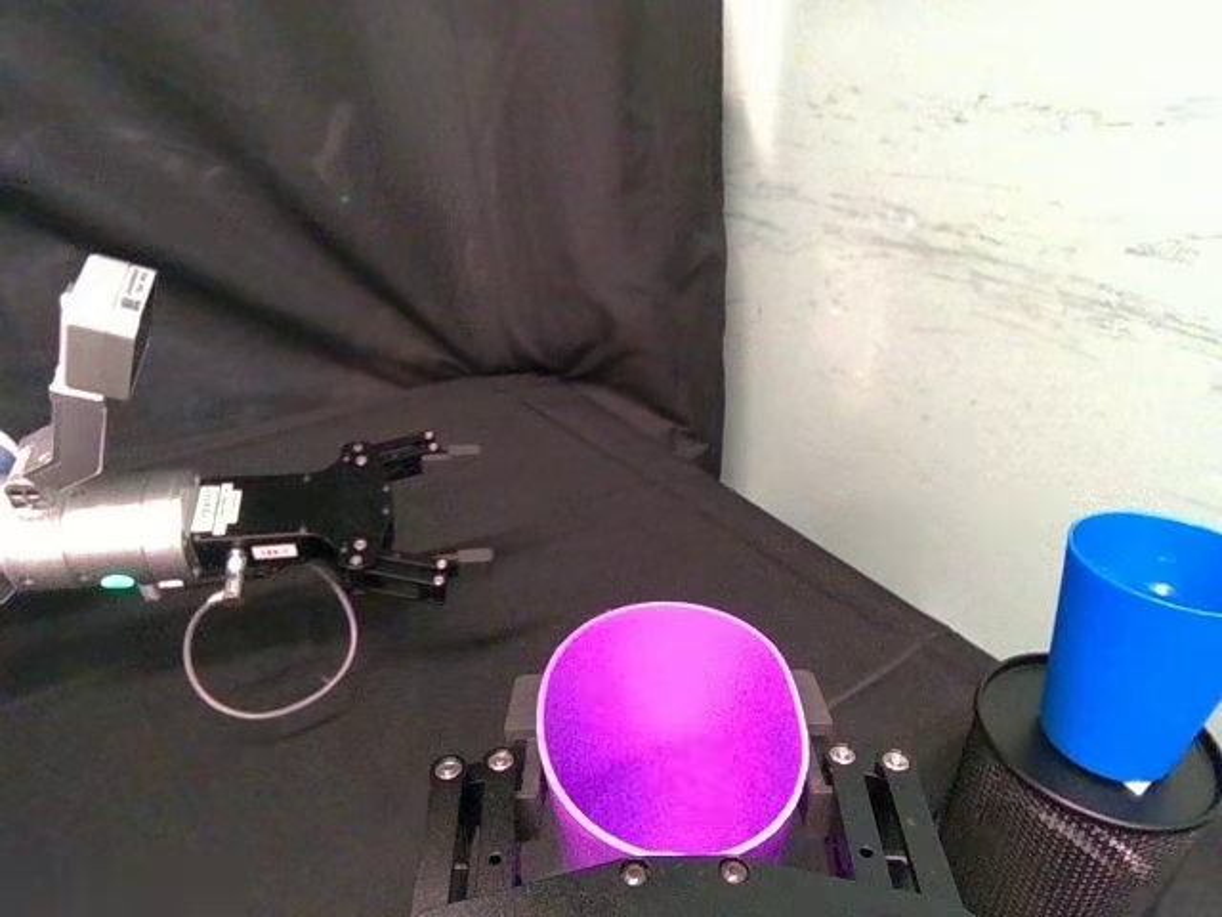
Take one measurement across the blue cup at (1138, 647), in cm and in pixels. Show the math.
Physical span ~ 9.7 cm
Edge pixels: (1119, 781), (1157, 516)
Apparent span = sqrt((1157 - 1119)**2 + (781 - 516)**2) = 268 px
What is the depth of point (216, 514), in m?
0.383
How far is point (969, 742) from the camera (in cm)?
30.8
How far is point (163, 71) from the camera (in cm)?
61.3
